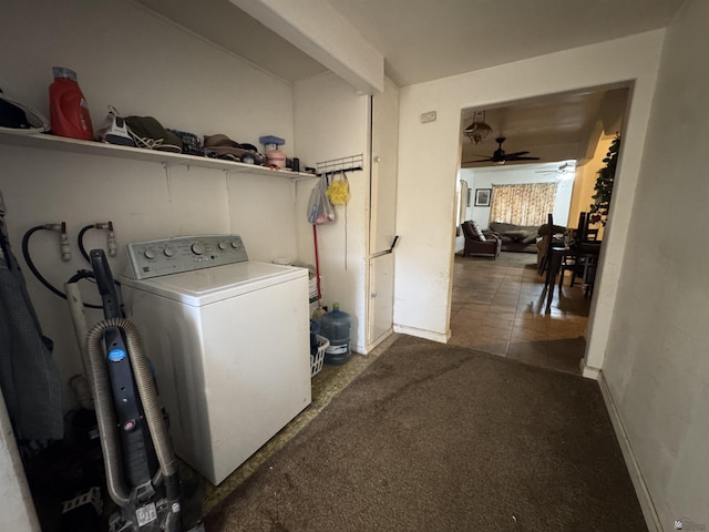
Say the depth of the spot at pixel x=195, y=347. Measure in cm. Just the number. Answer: 131
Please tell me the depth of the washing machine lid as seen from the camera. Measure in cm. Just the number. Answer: 143
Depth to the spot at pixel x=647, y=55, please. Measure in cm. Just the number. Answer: 181
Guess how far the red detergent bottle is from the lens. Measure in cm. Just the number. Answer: 129
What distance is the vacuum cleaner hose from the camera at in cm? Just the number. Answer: 109
